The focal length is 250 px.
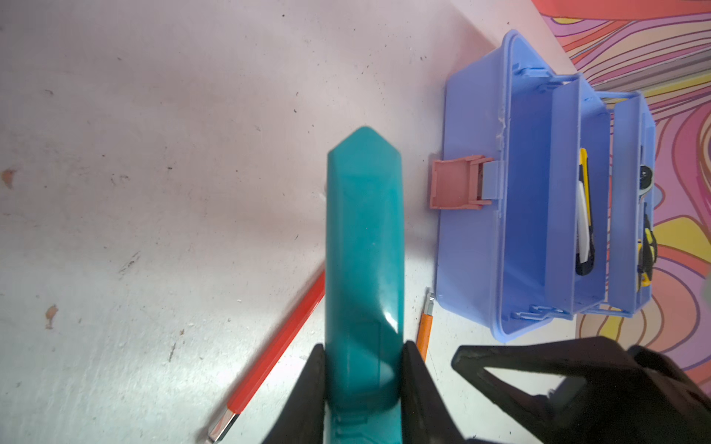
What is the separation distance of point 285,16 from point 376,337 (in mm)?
212

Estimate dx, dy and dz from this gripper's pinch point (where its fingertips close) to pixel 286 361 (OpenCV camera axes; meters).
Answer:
(-0.053, 0.051, 0.094)

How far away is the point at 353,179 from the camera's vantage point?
0.079 m

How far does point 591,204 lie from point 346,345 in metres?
0.378

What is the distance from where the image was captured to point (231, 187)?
6.51 inches

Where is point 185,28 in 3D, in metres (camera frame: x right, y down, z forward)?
(-0.105, -0.107, 0.150)

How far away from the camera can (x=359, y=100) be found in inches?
8.71

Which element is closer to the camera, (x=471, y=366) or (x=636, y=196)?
(x=471, y=366)

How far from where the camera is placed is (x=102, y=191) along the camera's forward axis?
132mm

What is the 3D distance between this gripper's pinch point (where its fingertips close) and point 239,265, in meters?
0.111

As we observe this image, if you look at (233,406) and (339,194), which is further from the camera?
(233,406)

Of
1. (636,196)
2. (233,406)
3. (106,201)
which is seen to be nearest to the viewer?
(106,201)

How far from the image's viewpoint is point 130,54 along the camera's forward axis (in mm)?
137

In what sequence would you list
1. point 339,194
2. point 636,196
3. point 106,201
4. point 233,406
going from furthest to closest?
1. point 636,196
2. point 233,406
3. point 106,201
4. point 339,194

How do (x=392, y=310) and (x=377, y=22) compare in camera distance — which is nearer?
(x=392, y=310)

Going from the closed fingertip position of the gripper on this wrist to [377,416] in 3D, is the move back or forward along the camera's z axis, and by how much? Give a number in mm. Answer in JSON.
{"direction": "back", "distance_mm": 18}

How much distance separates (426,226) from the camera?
273 mm

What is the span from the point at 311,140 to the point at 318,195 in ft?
0.136

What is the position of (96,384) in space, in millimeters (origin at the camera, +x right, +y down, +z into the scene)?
(-138, 83, 131)

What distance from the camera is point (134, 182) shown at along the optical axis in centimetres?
13.8

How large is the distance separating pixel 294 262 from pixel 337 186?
0.125m

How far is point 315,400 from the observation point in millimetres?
68

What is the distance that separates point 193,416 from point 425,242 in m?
0.230

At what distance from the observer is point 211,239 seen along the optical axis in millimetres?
159

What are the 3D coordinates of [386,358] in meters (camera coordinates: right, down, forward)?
(0.009, 0.041, 0.079)

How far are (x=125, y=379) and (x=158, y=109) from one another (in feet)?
0.469

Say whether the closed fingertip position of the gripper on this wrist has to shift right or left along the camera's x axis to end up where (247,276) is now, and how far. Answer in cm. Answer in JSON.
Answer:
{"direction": "left", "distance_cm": 7.5}
